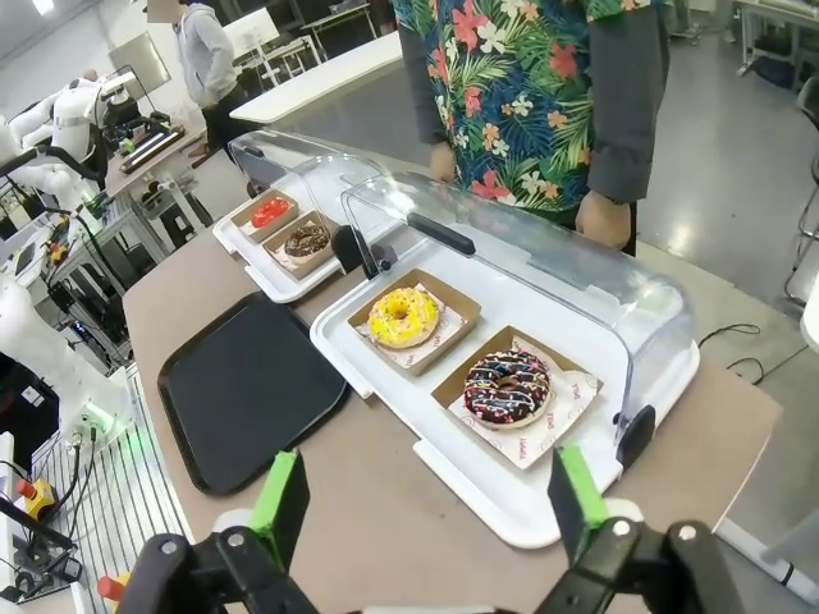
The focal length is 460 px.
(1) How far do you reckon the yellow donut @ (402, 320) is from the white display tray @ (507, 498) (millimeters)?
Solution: 281
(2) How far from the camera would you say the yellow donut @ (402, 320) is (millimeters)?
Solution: 618
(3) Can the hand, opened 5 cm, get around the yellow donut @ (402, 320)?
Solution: No
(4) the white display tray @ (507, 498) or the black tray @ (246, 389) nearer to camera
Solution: white display tray
